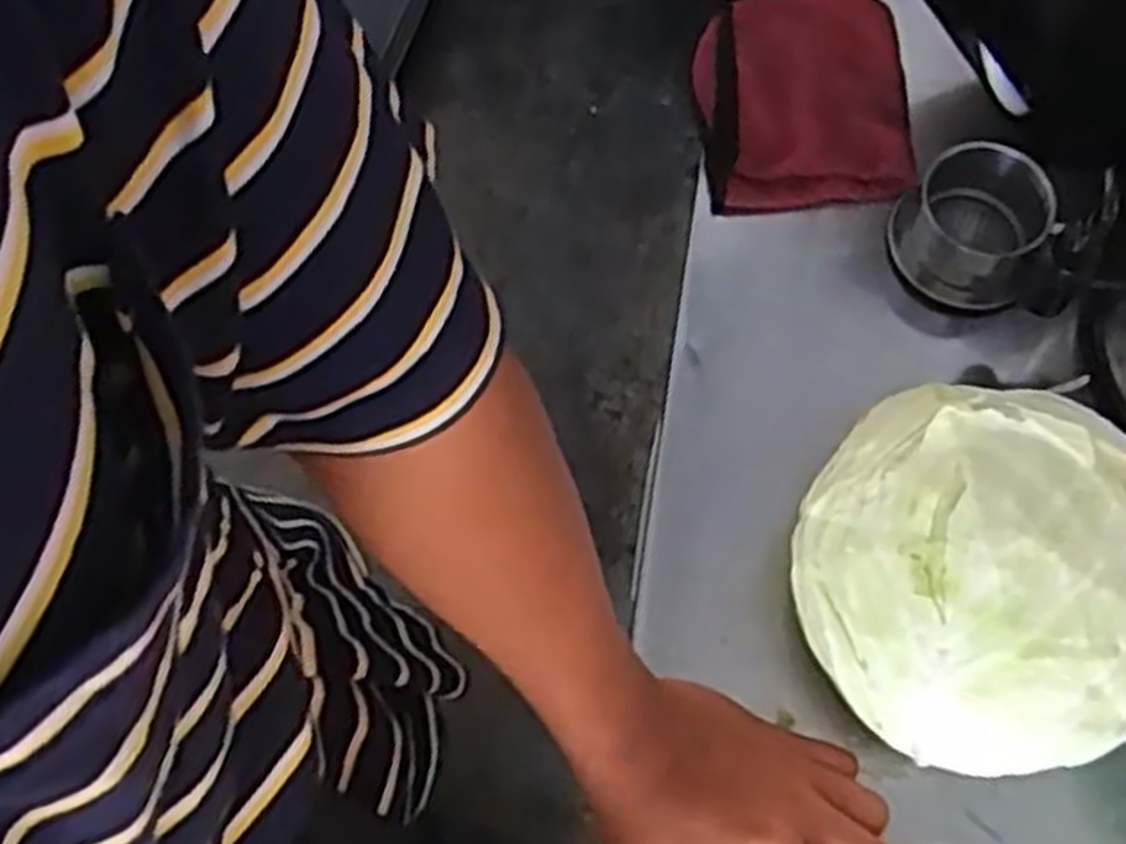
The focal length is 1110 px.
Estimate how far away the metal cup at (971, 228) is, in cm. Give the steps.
Endpoints: (973, 140), (973, 316)
Real size ≈ 10.4 cm
Size in the image = 316 − 140 = 176 px
Depth = focal length × real size ÷ size in the image = 1110 × 10.4 ÷ 176 = 65.6 cm
